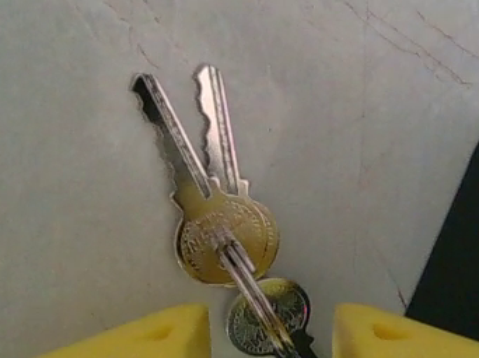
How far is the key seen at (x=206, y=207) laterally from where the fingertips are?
Left by 1.2 cm
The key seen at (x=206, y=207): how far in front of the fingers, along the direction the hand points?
1.3 cm
